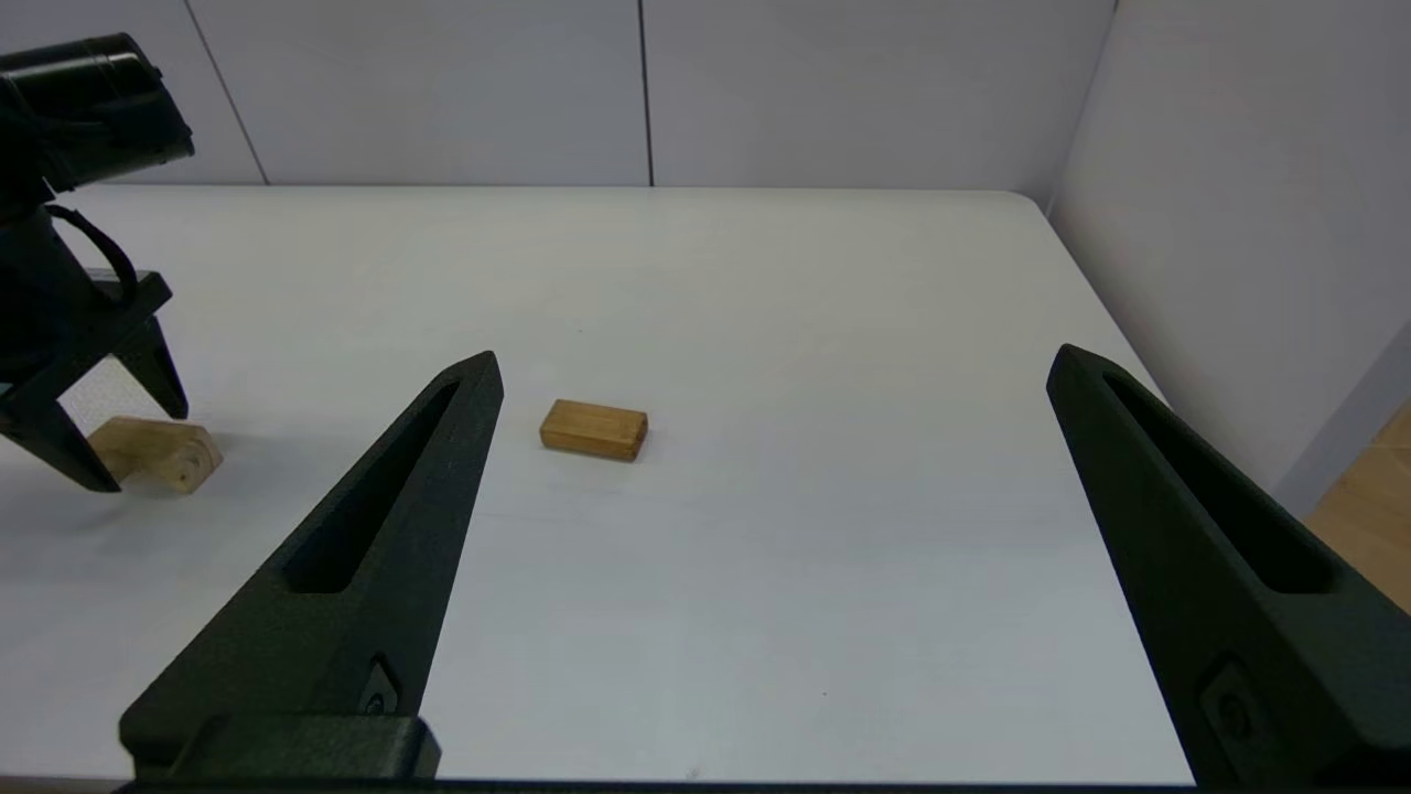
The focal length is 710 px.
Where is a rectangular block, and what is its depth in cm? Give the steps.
Pixel: (585, 428)
Edge pixels: (544, 421), (644, 438)
Apparent span = √((644 - 544)² + (438 - 421)²) = 101 px
True span ≈ 6.1 cm
Depth = focal length · true span / apparent span = 710 · 6.1 / 101 = 42.9 cm
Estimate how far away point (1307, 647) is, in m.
0.07
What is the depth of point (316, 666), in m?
0.07
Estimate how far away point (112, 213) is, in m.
0.68
